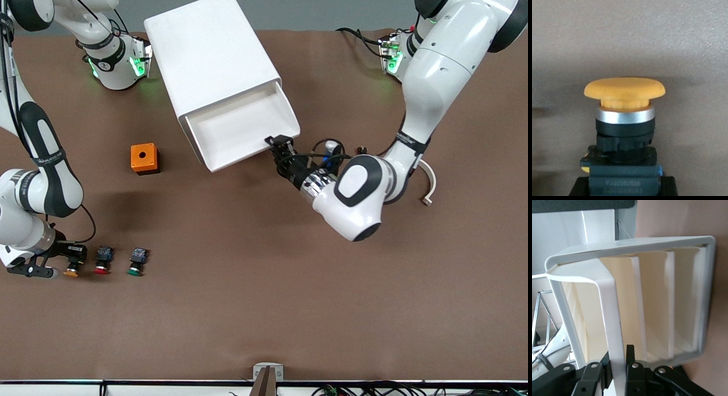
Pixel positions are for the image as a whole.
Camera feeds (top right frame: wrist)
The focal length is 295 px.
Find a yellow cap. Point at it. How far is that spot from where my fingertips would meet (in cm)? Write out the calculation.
Where the fingertips would meet: at (625, 192), depth ≈ 16.4 cm
Yellow cap: at (624, 90), depth ≈ 13.4 cm
Forward = object depth - fingertip depth = 13.4 - 16.4 = -3.0 cm
Right of the fingertips ≈ 0.2 cm
Down from the fingertips ≈ -5.7 cm
Total distance = √(forward² + right² + down²) = √((-3.0)² + 0.2² + (-5.7)²) = 6.4 cm
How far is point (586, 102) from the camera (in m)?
0.164
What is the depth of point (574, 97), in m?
0.164
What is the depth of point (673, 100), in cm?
16.2
